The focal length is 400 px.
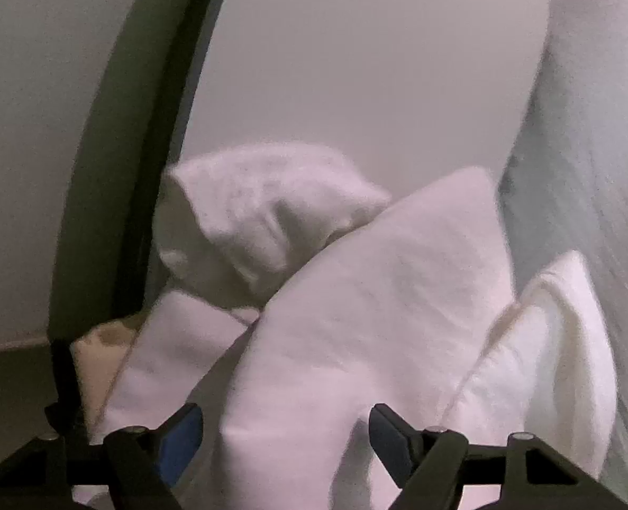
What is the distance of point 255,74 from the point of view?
27.4 cm

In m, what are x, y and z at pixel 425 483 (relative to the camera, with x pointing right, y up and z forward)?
(0.024, -0.046, 0.067)

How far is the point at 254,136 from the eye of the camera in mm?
285

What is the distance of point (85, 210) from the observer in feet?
1.030

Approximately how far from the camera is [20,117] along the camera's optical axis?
0.807ft

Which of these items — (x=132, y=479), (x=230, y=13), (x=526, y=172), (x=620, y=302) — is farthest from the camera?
(x=526, y=172)

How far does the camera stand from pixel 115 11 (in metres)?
0.247

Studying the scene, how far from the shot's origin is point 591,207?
0.415 metres

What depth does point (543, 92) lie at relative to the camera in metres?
0.444

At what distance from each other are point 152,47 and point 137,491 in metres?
0.337

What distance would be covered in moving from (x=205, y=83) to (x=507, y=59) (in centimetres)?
40.8

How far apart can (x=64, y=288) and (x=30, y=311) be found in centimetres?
4.4

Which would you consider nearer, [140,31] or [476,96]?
[140,31]

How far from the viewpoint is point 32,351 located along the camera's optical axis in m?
0.271

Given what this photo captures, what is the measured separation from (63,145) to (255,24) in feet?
0.637

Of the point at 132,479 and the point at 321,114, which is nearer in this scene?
the point at 132,479

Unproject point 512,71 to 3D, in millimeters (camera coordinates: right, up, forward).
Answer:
(273, 262, 446)
